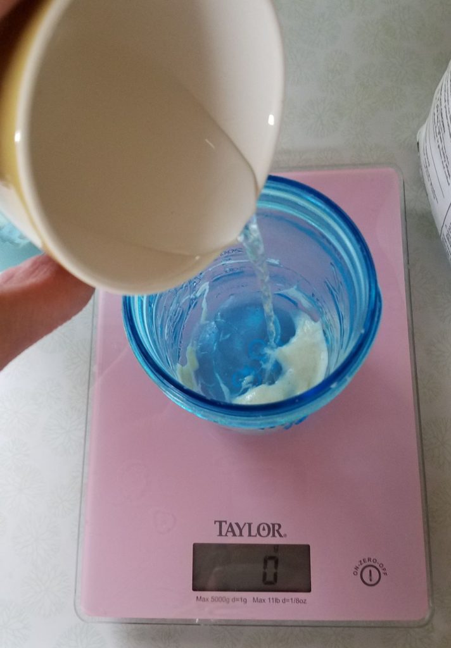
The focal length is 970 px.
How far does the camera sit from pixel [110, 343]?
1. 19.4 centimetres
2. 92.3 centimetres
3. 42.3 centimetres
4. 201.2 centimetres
3. 42.3 centimetres
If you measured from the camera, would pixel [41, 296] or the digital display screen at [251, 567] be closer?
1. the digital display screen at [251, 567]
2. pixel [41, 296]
2. pixel [41, 296]
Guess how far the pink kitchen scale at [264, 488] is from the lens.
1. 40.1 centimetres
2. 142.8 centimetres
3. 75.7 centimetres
1. 40.1 centimetres
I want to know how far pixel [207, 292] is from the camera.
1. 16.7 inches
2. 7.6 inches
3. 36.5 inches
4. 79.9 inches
1. 16.7 inches
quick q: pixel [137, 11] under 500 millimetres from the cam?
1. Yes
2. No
1. Yes
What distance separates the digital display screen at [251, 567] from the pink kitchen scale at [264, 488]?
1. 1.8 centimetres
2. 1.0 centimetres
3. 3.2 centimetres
3. 3.2 centimetres
